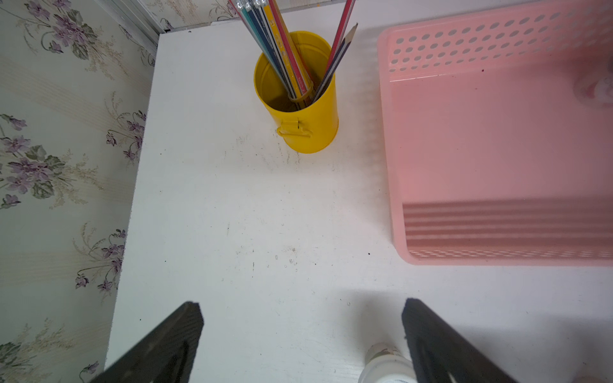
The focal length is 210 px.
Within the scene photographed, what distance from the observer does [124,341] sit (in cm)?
32.6

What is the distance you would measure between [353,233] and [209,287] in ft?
0.732

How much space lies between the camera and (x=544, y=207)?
256mm

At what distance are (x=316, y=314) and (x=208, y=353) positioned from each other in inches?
6.37

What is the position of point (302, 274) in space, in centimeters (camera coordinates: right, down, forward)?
(-0.1, 11.1, 29.5)

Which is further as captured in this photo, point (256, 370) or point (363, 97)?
point (363, 97)

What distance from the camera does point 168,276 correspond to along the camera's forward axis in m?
0.332

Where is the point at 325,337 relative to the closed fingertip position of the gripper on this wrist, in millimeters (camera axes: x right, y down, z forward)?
(29, 127, 179)

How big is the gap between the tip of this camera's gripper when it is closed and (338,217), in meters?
0.212

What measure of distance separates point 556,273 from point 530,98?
0.674 ft

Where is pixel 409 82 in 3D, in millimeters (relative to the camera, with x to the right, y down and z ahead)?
(157, -147, 317)

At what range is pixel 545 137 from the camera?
0.887 feet

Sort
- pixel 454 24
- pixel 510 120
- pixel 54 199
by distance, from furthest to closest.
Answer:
1. pixel 54 199
2. pixel 510 120
3. pixel 454 24

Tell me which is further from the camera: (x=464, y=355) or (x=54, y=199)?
(x=54, y=199)

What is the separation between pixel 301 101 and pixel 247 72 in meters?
0.179

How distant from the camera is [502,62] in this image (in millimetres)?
291

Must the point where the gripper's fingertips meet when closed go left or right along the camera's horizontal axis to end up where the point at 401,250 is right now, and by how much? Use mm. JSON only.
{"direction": "right", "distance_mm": 94}

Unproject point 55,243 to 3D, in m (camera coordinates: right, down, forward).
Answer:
(-0.362, 0.074, 0.313)

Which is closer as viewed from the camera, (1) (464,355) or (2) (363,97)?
(1) (464,355)

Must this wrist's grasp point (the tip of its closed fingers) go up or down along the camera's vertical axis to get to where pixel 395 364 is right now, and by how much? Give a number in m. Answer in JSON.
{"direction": "down", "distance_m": 0.101}

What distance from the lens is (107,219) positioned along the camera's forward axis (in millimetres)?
380

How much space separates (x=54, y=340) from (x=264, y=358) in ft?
1.008

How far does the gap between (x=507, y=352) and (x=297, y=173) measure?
0.315m

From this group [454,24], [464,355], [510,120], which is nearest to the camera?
[464,355]

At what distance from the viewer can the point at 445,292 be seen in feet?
0.850

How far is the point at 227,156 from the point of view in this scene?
1.163 ft

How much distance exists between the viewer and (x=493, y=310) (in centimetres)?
24.7
